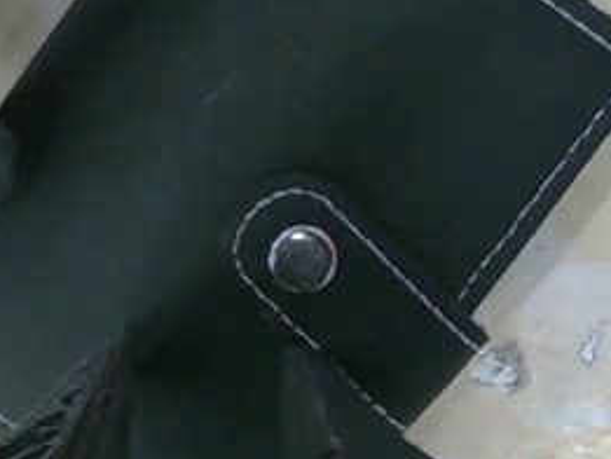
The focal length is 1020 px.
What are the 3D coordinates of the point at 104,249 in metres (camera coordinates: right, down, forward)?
(-0.032, 0.003, 0.160)

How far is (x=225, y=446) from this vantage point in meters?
0.161

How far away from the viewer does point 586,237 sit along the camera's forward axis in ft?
0.533

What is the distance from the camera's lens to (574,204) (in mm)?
162

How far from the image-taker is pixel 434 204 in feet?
0.501

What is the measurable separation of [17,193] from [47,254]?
0.011 metres

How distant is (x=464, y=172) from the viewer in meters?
0.152

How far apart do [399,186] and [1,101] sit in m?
0.065

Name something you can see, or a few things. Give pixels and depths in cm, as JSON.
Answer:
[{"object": "snap strap", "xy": [303, 258], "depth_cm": 15.3}]

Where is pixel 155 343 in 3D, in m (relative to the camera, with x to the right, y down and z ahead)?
(-0.024, 0.018, 0.160)

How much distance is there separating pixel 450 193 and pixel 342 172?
0.053ft

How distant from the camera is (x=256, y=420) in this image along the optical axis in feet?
0.526

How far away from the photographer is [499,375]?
0.166 meters

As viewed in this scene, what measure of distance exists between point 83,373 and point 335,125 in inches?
2.10

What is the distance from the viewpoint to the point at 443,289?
0.155 meters
